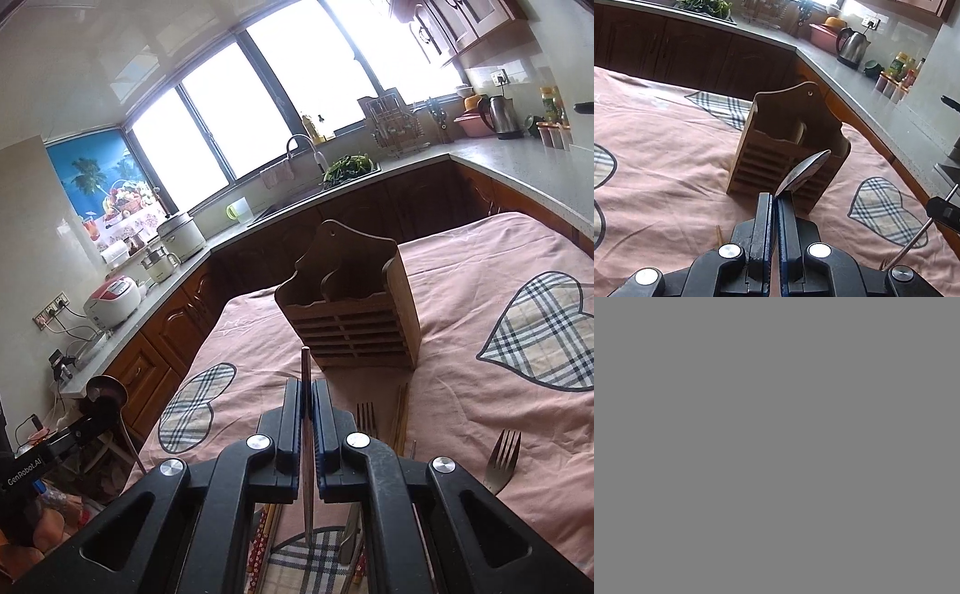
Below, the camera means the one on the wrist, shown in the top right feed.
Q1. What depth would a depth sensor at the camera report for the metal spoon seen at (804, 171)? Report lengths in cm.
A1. 12.6 cm

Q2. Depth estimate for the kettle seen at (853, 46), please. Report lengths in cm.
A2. 150.6 cm

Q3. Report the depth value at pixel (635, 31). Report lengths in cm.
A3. 111.4 cm

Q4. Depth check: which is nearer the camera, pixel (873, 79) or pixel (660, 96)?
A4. pixel (660, 96)

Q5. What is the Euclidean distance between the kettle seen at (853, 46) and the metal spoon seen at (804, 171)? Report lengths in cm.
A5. 158.2 cm

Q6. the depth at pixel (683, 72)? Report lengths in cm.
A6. 133.0 cm

